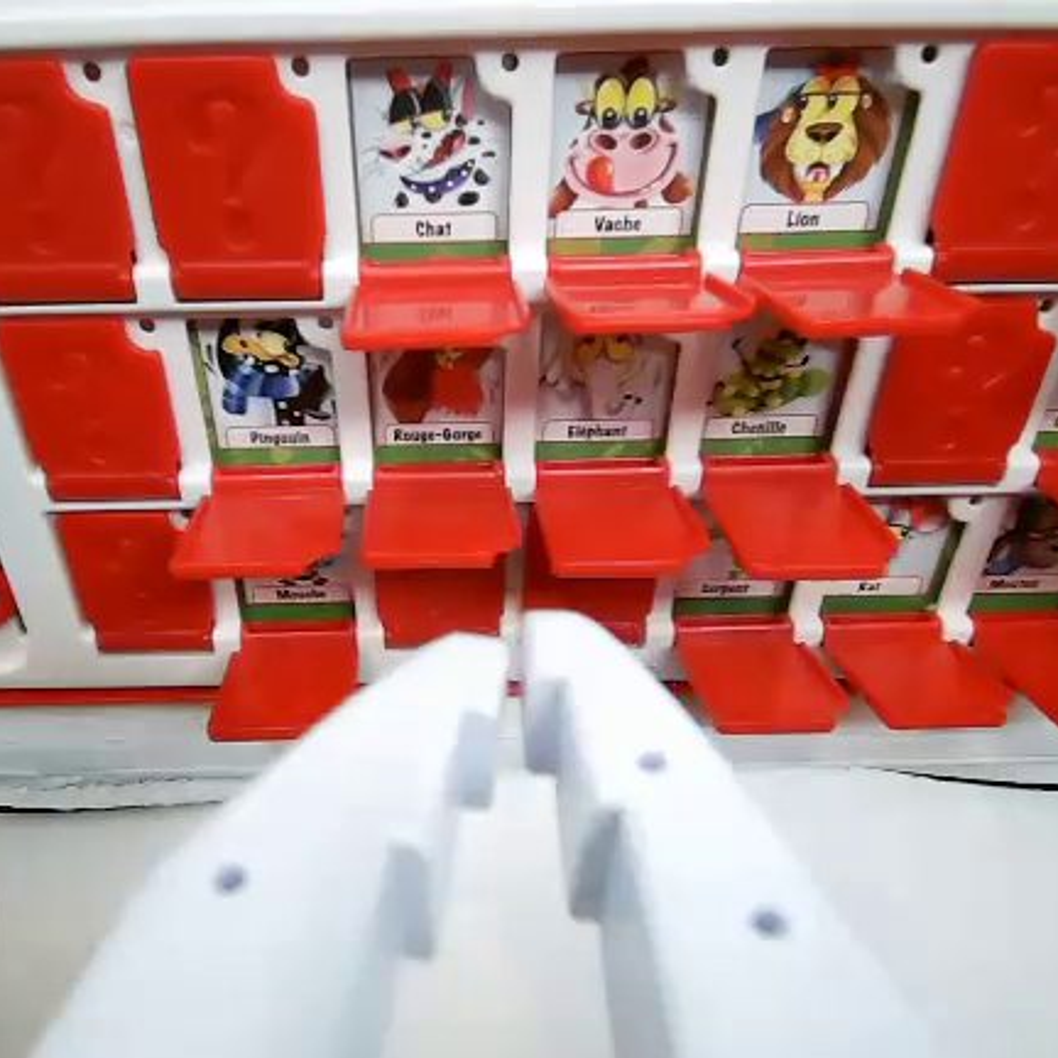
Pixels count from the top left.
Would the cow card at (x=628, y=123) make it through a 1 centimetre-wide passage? no
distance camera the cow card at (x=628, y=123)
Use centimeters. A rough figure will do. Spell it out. fourteen centimetres
